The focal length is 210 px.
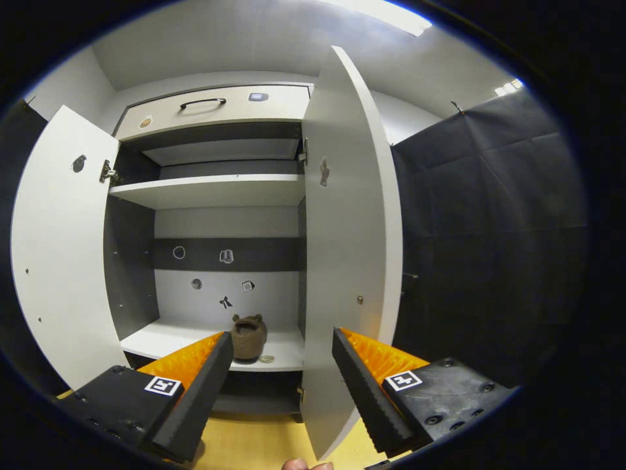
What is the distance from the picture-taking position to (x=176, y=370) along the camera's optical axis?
0.223ft

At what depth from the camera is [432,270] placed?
3.016 feet

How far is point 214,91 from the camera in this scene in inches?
14.36

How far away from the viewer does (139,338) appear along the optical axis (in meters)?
0.346

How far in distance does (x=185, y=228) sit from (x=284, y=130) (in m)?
0.478

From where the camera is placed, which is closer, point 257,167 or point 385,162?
point 385,162

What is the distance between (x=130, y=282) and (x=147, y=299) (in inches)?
4.78

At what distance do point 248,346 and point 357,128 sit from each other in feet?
1.515

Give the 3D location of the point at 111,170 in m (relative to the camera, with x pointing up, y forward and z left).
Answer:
(0.176, 0.283, 0.440)

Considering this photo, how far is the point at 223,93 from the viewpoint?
14.61 inches

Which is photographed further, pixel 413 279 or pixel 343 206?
pixel 413 279

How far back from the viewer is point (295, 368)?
35.5cm

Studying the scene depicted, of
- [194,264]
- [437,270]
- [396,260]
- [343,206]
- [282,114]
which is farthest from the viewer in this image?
[437,270]

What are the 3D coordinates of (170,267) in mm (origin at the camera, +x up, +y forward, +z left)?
(-125, 583, 478)

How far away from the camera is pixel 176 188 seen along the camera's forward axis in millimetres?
382

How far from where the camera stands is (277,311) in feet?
2.154

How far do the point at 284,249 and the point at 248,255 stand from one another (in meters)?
0.123
